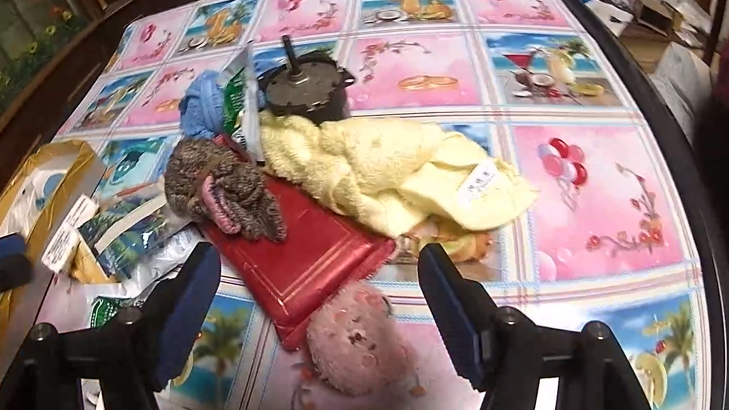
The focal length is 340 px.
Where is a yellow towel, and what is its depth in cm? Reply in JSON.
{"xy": [388, 174], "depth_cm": 18.5}
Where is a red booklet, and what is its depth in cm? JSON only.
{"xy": [327, 251], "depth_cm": 18.1}
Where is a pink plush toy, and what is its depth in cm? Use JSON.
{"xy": [357, 347], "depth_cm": 13.6}
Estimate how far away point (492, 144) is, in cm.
22.2
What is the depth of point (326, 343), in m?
0.14
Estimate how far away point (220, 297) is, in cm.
19.7
